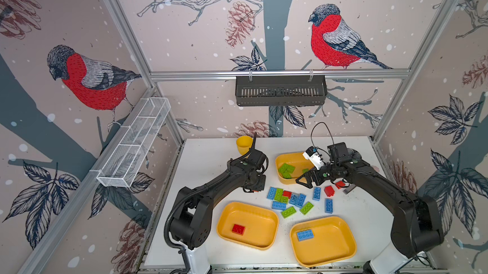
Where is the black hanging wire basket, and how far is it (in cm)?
(255, 91), 110.3 cm
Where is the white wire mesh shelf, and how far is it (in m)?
(119, 170), 0.712 m
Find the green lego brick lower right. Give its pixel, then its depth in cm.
(307, 206), 95.0 cm
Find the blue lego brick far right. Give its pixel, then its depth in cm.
(328, 202), 95.6 cm
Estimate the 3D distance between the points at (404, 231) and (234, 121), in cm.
97.5
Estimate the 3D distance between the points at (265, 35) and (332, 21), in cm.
27.9
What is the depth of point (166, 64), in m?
0.93
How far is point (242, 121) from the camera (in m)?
1.20
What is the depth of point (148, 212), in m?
0.98
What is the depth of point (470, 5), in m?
0.69
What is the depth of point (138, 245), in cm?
88.4
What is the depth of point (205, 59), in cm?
93.8
